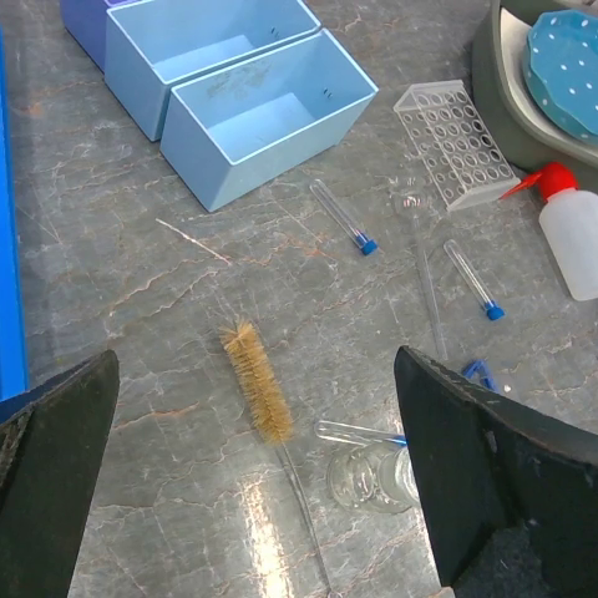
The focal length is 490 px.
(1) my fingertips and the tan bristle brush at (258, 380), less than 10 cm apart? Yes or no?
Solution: no
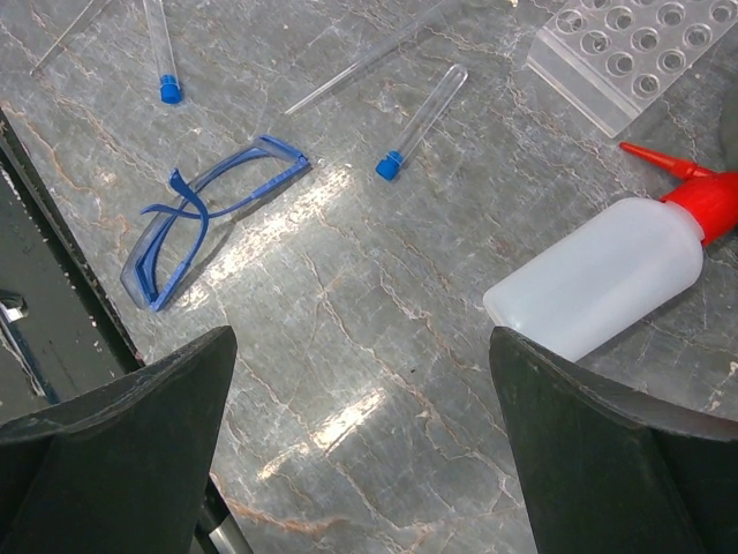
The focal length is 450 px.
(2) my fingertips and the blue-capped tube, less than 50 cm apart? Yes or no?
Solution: yes
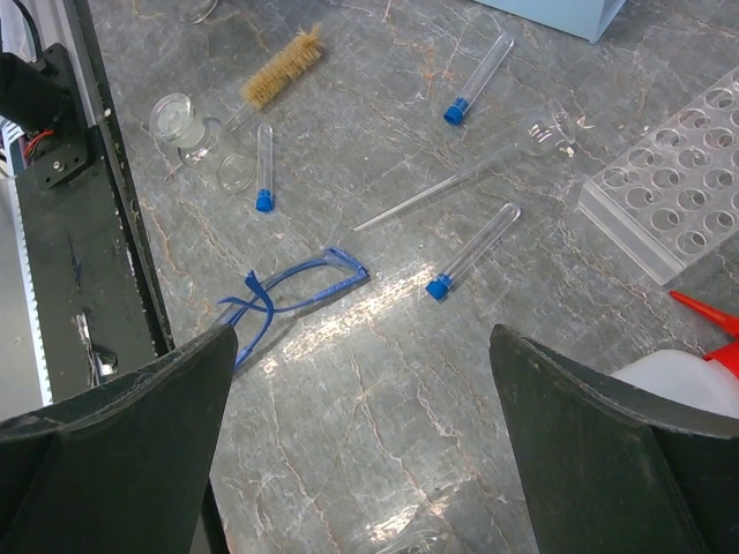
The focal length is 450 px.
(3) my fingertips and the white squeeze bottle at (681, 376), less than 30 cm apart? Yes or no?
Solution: yes
